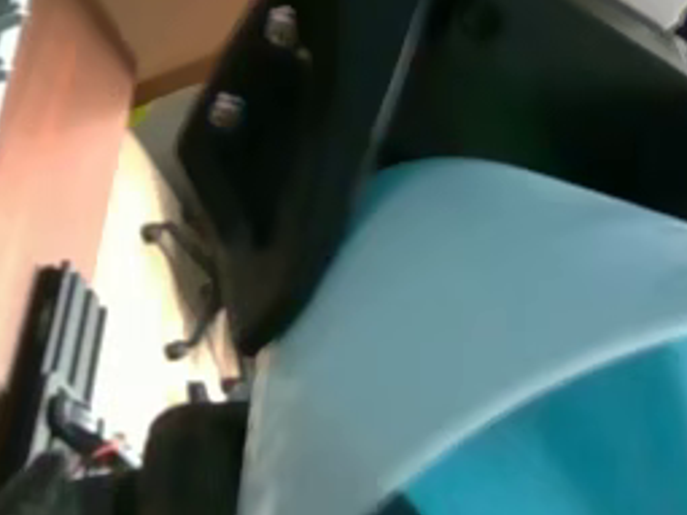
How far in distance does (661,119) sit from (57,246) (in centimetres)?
53.5

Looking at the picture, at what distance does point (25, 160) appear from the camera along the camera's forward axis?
61.4 cm

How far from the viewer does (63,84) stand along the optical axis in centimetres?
70.1

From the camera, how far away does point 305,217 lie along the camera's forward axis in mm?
120

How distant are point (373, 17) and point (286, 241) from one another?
3.8 centimetres

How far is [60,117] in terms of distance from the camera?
2.242 ft

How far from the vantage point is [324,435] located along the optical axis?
0.09 meters

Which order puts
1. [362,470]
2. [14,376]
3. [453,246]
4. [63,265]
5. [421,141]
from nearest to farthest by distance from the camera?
[362,470], [453,246], [421,141], [14,376], [63,265]

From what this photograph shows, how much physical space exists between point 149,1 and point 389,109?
0.68 m

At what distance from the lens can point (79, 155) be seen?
0.70 meters

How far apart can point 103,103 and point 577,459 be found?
692 mm

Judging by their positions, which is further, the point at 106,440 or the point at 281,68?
the point at 106,440

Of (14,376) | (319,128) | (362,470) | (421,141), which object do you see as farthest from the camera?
(14,376)

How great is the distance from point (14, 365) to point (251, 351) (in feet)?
1.53

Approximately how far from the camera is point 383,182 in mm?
133

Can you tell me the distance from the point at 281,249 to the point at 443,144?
0.05 metres

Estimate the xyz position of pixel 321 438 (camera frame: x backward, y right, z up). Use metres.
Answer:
(-0.089, -0.002, -0.018)

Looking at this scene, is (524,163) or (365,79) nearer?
(365,79)

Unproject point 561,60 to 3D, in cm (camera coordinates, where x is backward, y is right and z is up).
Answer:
(-15.8, 3.8, 3.5)

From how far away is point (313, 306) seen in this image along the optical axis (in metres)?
0.11

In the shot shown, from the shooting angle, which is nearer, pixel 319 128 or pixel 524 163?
pixel 319 128

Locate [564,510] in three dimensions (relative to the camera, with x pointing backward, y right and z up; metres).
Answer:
(-0.139, 0.032, -0.037)

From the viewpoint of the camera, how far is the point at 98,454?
557 mm
